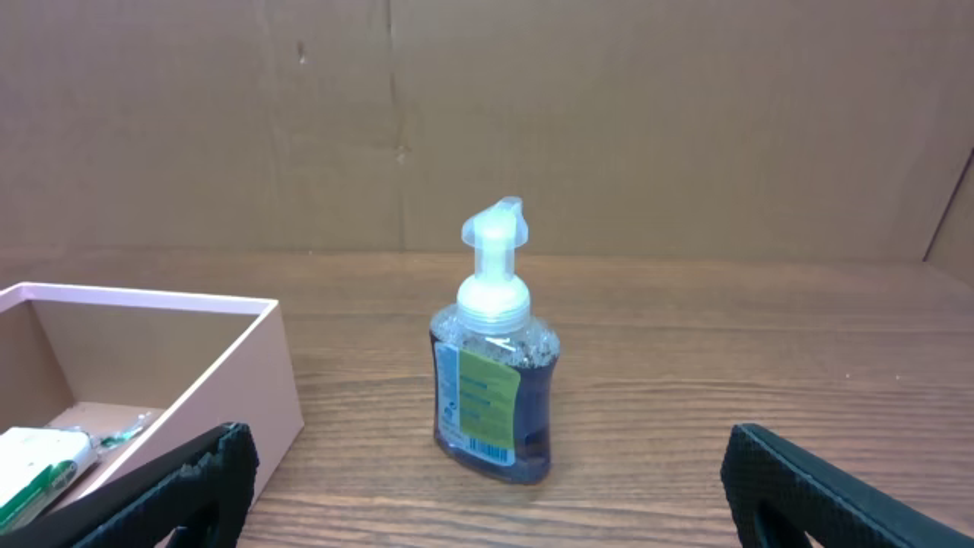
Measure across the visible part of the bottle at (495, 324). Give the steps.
Real size ≈ 17.0 cm
Endpoints: (495, 204), (495, 477)
Size in the image = 477 − 204 = 273 px
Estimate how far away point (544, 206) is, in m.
0.61
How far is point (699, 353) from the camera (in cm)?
44.0
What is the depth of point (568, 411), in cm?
37.1
